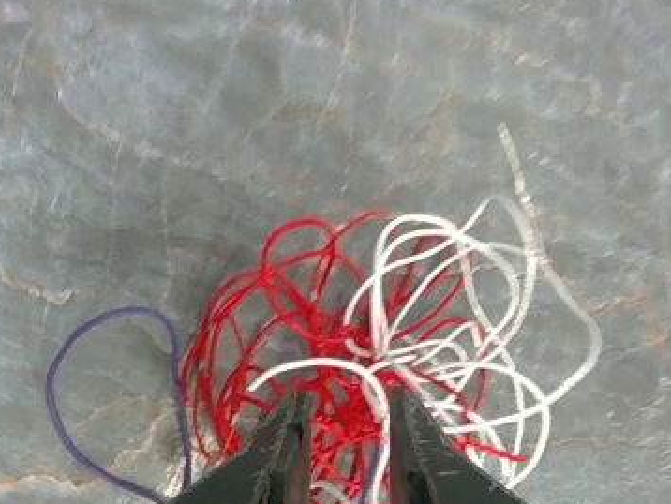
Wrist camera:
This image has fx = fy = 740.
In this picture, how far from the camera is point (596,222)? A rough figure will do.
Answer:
The z-distance from the camera to point (596,222) is 33 cm.
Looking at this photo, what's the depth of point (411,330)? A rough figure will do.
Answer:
The depth of point (411,330) is 28 cm.
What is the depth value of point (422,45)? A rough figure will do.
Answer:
The camera sees point (422,45) at a depth of 30 cm.
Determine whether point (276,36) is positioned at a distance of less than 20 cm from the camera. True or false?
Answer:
false
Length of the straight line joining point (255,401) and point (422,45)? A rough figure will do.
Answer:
Taking depth into account, point (255,401) and point (422,45) are 15 cm apart.
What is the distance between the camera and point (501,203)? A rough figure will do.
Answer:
From the viewpoint of this photo, point (501,203) is 31 cm away.
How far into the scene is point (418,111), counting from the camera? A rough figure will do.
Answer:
Relative to the camera, point (418,111) sits at a depth of 29 cm.
